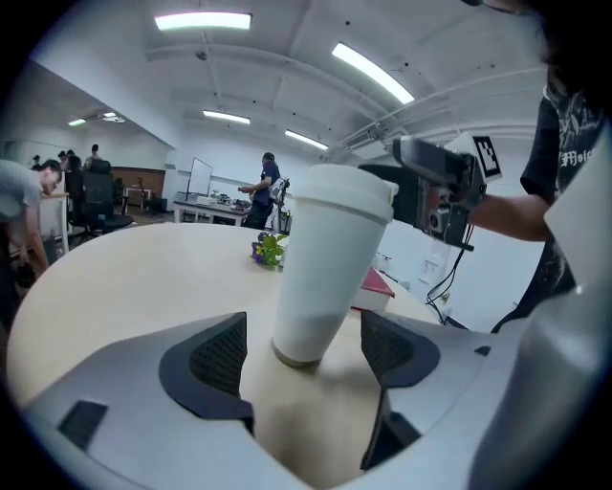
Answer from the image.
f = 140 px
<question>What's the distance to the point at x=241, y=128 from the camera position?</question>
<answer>Roughly 3.85 m.</answer>
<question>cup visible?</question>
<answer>yes</answer>
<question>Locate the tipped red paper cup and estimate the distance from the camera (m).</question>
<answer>There isn't a tipped red paper cup in this view.</answer>
